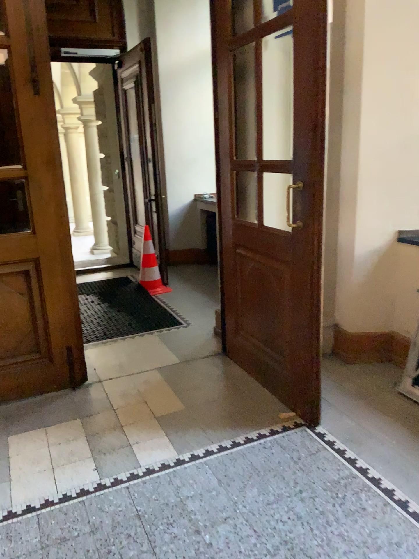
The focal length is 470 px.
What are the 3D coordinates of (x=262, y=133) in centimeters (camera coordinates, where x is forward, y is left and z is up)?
(319, -37, 96)

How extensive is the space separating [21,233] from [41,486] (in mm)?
1416

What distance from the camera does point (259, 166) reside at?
9.12 ft

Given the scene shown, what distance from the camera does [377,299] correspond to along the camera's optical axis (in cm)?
325

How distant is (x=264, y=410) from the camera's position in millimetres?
2730

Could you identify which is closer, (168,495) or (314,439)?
(168,495)

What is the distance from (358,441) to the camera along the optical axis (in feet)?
7.98

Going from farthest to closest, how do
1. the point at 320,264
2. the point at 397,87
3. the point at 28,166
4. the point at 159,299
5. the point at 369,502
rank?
the point at 159,299
the point at 320,264
the point at 397,87
the point at 28,166
the point at 369,502

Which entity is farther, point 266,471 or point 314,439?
point 314,439

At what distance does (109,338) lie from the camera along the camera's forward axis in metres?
3.90

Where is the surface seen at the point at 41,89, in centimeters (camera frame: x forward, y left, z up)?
(260, 93, 103)

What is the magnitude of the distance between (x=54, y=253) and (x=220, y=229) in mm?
1140

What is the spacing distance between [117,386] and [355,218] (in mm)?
1949

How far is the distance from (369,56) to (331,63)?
0.32 metres

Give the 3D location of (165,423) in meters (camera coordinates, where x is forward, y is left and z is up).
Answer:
(2.65, 0.24, -0.86)

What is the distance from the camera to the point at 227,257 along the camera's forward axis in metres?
3.24

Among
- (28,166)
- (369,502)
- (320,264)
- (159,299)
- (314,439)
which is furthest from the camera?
(159,299)

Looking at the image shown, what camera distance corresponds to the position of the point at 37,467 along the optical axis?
232 centimetres

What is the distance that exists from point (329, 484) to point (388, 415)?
717mm

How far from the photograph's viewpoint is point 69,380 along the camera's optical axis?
309cm

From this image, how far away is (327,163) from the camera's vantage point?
114 inches

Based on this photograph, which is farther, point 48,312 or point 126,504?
point 48,312

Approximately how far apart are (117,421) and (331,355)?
1600mm
